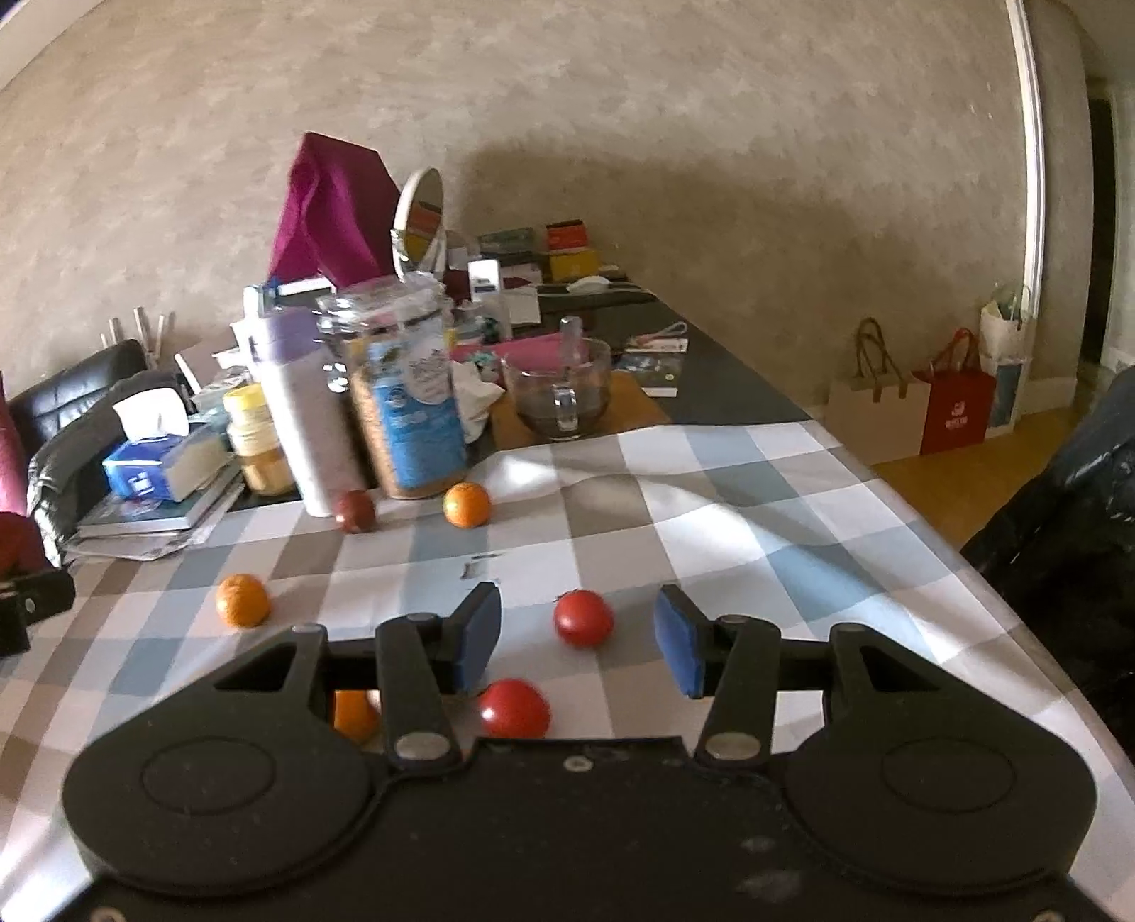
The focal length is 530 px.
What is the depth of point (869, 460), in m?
1.735
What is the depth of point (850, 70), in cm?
119.2
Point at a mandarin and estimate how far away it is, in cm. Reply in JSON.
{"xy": [242, 601], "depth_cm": 32.0}
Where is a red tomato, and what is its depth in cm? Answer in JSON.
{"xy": [584, 618], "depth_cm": 29.2}
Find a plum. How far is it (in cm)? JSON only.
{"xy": [355, 512], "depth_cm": 41.4}
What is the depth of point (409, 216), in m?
0.677
